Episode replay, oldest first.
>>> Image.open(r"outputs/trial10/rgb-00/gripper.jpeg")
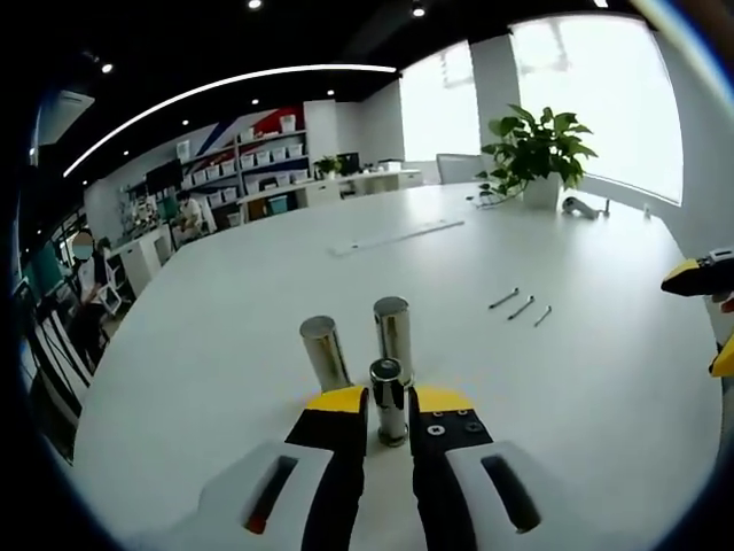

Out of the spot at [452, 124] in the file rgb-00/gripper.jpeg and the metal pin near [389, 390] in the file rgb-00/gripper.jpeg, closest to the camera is the metal pin near [389, 390] in the file rgb-00/gripper.jpeg.
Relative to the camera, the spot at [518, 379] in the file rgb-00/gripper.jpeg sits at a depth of 14.6 cm.
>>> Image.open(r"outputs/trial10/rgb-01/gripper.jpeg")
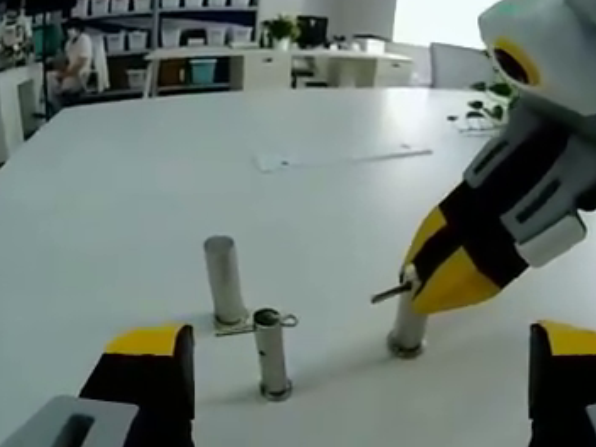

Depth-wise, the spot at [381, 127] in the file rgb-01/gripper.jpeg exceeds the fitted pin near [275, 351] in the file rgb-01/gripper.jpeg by 53.1 cm.
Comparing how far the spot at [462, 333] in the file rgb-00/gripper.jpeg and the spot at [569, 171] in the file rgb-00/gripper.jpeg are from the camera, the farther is the spot at [569, 171] in the file rgb-00/gripper.jpeg.
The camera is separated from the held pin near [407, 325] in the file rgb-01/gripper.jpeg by 20.3 cm.
